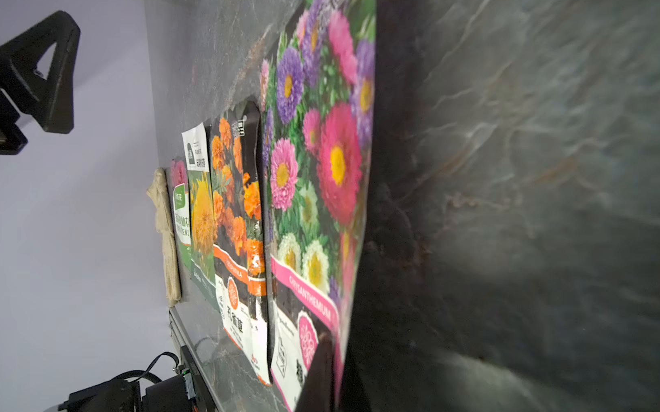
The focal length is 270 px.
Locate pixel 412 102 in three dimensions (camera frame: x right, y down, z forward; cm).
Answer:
(2.4, -2.8, 8.0)

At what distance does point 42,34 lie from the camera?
0.18 meters

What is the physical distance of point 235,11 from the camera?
17.9 centimetres

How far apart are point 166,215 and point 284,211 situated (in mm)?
473

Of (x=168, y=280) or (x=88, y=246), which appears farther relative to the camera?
(x=88, y=246)

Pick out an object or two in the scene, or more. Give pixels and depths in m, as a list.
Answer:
- pink-flower packet [318,170]: 0.104 m

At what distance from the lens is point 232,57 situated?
18.9 centimetres

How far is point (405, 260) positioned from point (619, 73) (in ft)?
0.20

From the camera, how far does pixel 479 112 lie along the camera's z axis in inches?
2.61

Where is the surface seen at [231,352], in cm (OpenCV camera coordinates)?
(-9.1, 12.7, 25.2)

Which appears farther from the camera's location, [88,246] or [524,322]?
[88,246]

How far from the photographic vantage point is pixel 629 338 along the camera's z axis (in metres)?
0.05

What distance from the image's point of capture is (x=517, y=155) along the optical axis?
61mm

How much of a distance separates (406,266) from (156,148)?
0.72m

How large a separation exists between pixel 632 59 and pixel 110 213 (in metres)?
0.79

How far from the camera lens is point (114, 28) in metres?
0.60

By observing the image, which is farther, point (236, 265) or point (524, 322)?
point (236, 265)

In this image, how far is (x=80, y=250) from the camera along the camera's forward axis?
589 millimetres
